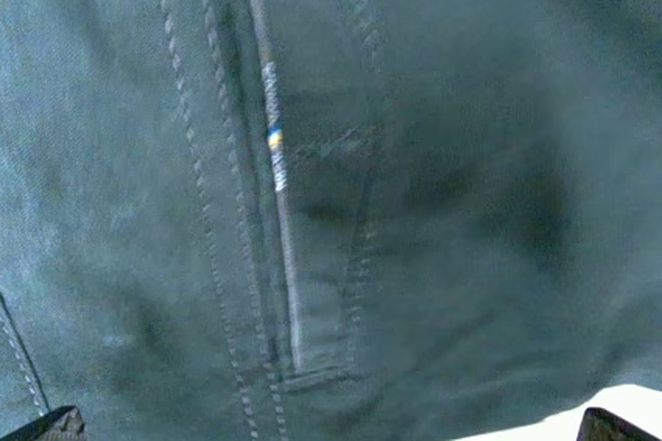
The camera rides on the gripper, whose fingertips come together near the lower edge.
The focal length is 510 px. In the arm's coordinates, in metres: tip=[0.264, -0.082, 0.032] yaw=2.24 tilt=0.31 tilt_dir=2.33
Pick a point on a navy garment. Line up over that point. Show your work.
Navy garment: pixel (298, 215)
Spot straight below the gripper: (280, 312)
Gap right in the image ≈ 0.005 m
Gap up in the image ≈ 0.026 m
Image right, in the arm's axes = (cos(yaw), sin(yaw)) = (cos(2.24), sin(2.24)) = (-0.620, 0.784)
Image up, in the arm's axes = (-sin(yaw), cos(yaw)) = (-0.784, -0.620)
Move = gap right × image right + gap up × image up = 0.005 × (-0.620, 0.784) + 0.026 × (-0.784, -0.620) = (-0.023, -0.012) m
New position = tip + move = (0.264, -0.082) + (-0.023, -0.012) = (0.241, -0.094) m
Distance to move = √((-0.023)² + (-0.012)²) = 0.026 m
Lined up before moving (within 0.02 m)? 0.026 ≥ 0.02, so no
